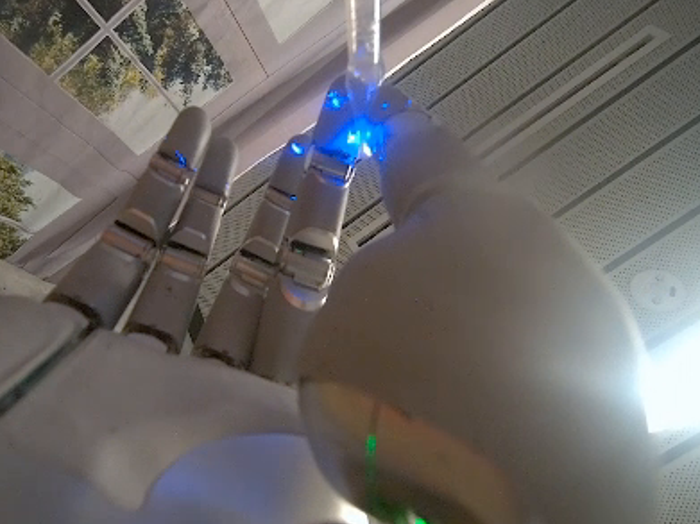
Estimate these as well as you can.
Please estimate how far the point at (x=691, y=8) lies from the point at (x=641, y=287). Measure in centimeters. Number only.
91.5
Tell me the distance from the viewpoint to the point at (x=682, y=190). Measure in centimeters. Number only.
131.9
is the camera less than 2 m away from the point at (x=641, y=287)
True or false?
true
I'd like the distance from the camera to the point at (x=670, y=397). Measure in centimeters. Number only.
113.9
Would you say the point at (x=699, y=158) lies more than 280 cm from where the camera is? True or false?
false
